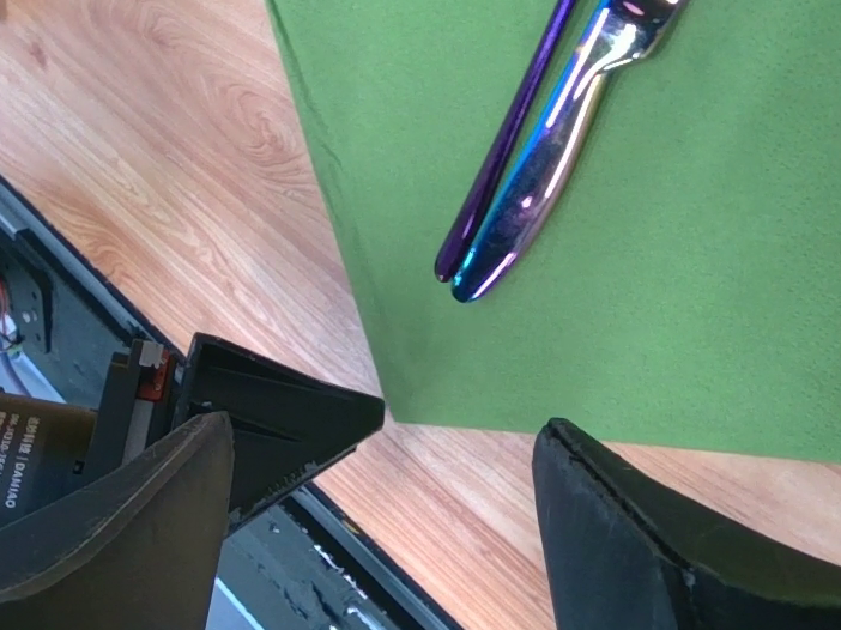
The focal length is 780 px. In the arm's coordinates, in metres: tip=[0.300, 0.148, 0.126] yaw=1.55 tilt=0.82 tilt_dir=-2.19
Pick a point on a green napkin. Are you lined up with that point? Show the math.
Green napkin: pixel (728, 310)
Going straight down, the gripper lands at: (640, 270)
Gap right in the image ≈ 0.027 m
Gap up in the image ≈ -0.004 m
Image right, in the arm's axes = (cos(yaw), sin(yaw)) = (cos(1.55), sin(1.55)) = (0.021, 1.000)
Image up, in the arm's axes = (-sin(yaw), cos(yaw)) = (-1.000, 0.021)
Move = gap right · image right + gap up · image up = 0.027 · (0.021, 1.000) + (-0.004) · (-1.000, 0.021) = (0.005, 0.027) m
New position = tip + move = (0.300, 0.148) + (0.005, 0.027) = (0.305, 0.175) m
Distance to move = √(0.005² + 0.027²) = 0.027 m
Lined up (within 0.02 m)? 0.027 ≥ 0.02, so no
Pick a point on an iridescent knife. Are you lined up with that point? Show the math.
Iridescent knife: pixel (552, 145)
Going straight down, the gripper lands at: (640, 270)
Gap right in the image ≈ -0.029 m
Gap up in the image ≈ 0.033 m
Image right, in the arm's axes = (cos(yaw), sin(yaw)) = (cos(1.55), sin(1.55)) = (0.021, 1.000)
Image up, in the arm's axes = (-sin(yaw), cos(yaw)) = (-1.000, 0.021)
Move = gap right · image right + gap up · image up = -0.029 · (0.021, 1.000) + 0.033 · (-1.000, 0.021) = (-0.034, -0.028) m
New position = tip + move = (0.300, 0.148) + (-0.034, -0.028) = (0.266, 0.120) m
Distance to move = √((-0.034)² + (-0.028)²) = 0.044 m
Lined up (within 0.02 m)? 0.044 ≥ 0.02, so no
